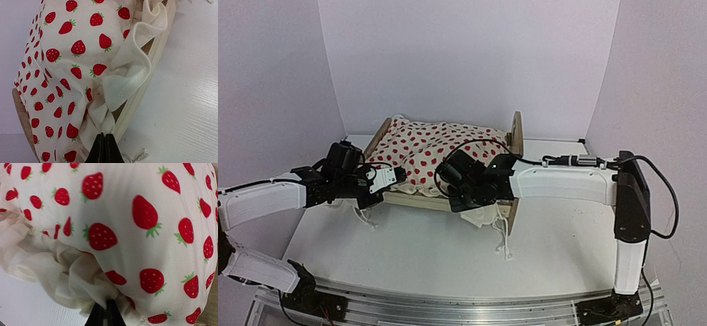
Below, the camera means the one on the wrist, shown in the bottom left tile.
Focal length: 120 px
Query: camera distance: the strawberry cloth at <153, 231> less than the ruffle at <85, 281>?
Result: Yes
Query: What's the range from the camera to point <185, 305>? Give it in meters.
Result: About 0.074 m
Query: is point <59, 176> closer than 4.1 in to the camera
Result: Yes
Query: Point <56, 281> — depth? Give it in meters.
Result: About 0.110 m
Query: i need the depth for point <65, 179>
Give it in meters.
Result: About 0.077 m
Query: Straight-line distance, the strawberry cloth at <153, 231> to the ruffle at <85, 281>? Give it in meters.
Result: About 0.063 m
